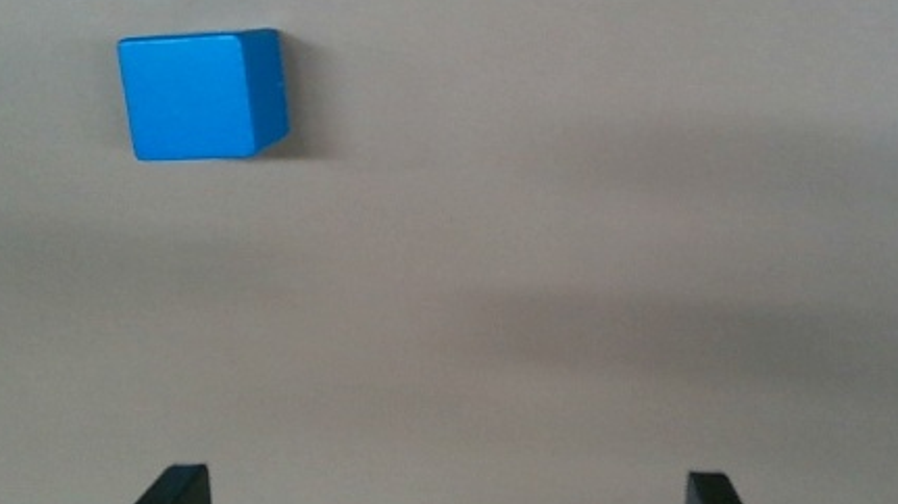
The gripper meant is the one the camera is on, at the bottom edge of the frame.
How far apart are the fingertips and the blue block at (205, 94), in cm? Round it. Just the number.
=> 21
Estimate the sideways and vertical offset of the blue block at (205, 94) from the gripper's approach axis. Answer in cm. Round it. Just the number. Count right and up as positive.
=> [-10, 8]
